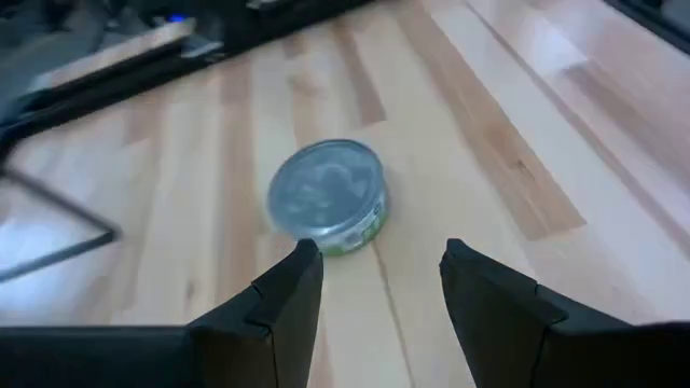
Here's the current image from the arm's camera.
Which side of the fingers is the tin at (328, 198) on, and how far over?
That's 2.4 cm left.
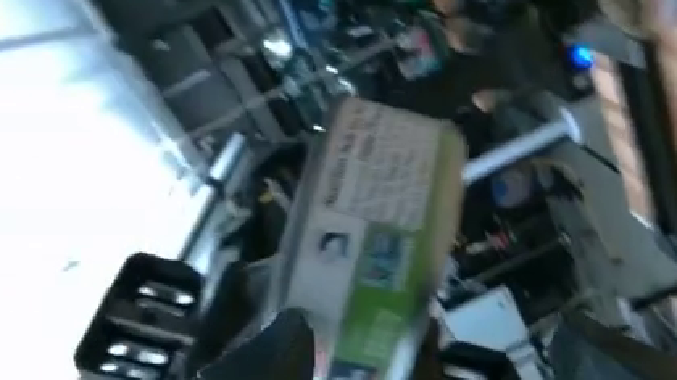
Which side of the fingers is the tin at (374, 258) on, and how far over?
That's 1.2 cm left.
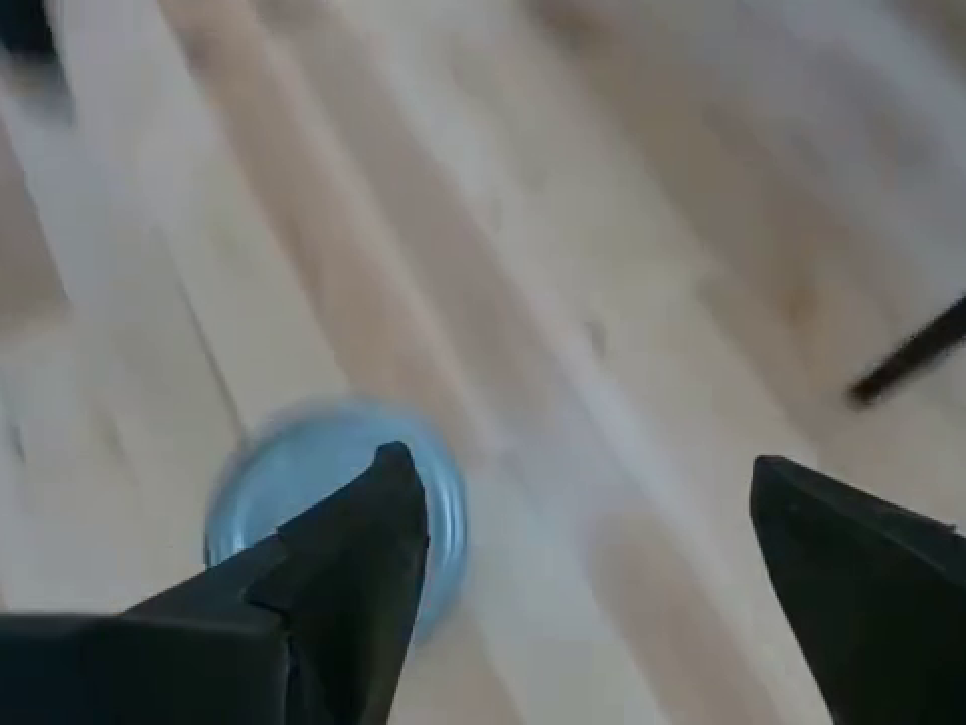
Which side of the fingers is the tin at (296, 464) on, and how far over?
That's 10.2 cm left.
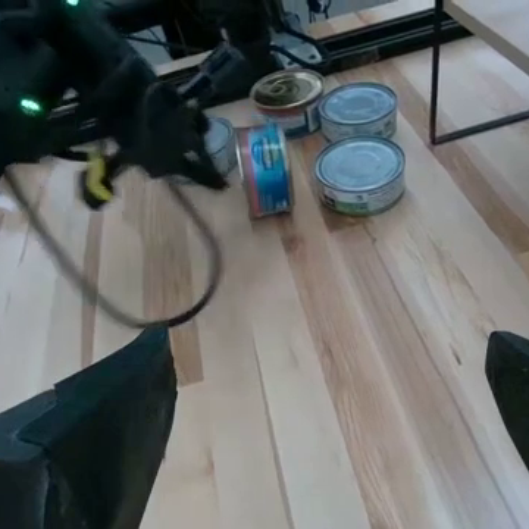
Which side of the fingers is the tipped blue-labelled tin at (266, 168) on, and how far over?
That's 3.6 cm left.
